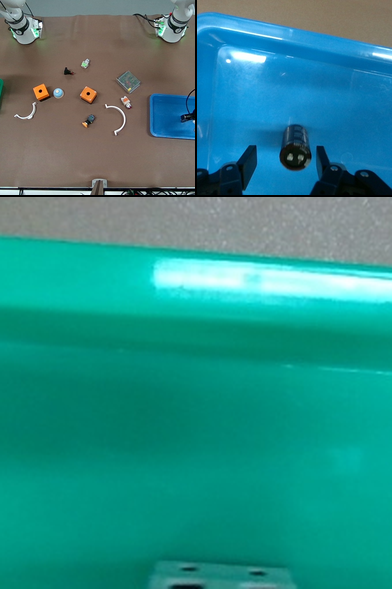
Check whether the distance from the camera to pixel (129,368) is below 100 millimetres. No.
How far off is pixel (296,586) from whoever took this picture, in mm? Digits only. 163
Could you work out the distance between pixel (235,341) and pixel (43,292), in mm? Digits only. 44
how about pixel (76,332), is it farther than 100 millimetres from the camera Yes.
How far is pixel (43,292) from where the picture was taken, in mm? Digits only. 152
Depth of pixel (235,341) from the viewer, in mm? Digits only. 161
